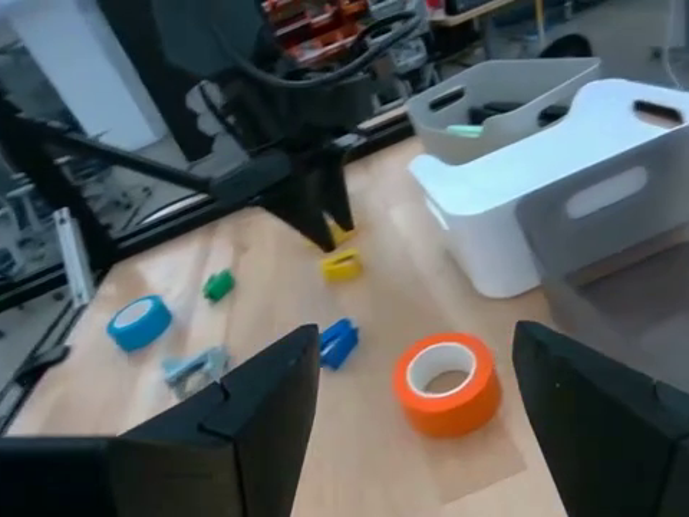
Operator: Depth check: which is nearer the camera, the spot at 134,236 or the spot at 427,476?
Robot: That would be the spot at 427,476.
Operator: I'm trying to tell which is farther from the camera, the spot at 378,356 or the spot at 316,241.
Robot: Farther: the spot at 316,241
Operator: Is it more than 20 centimetres from the camera to the spot at 589,89? (yes/no)
Robot: Yes
Operator: Depth estimate for the spot at 115,250, please. Measure in centimeters.
Robot: I'd estimate 74.5 centimetres.
Operator: What's the range from the camera to the spot at 477,145? Measure in centimeters.
Robot: The spot at 477,145 sits about 46.1 centimetres away.
